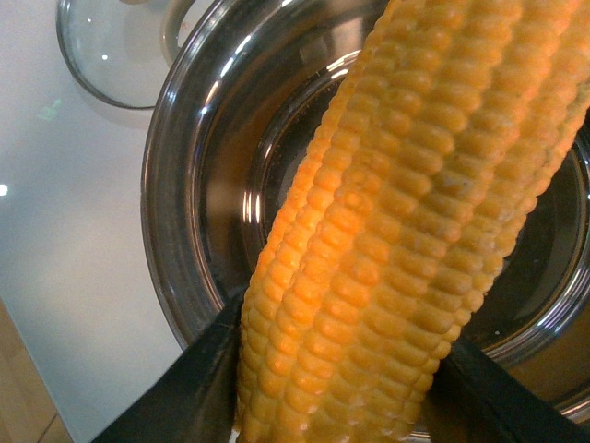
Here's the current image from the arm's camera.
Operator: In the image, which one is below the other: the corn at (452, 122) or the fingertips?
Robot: the fingertips
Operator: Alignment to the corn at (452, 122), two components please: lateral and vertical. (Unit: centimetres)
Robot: 2.0 centimetres to the right, 5.3 centimetres up
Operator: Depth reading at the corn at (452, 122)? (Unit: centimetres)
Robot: 6.5 centimetres
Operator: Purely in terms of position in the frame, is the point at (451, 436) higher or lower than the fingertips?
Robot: lower
